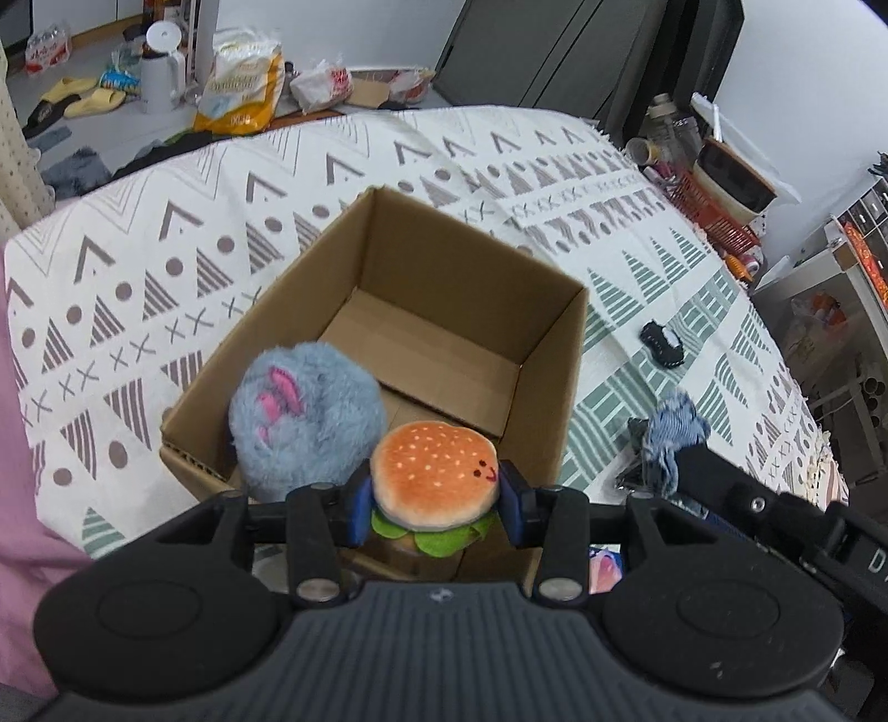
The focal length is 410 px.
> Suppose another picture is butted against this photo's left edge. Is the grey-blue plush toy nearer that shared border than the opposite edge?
yes
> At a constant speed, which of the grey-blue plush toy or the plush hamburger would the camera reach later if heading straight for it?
the grey-blue plush toy
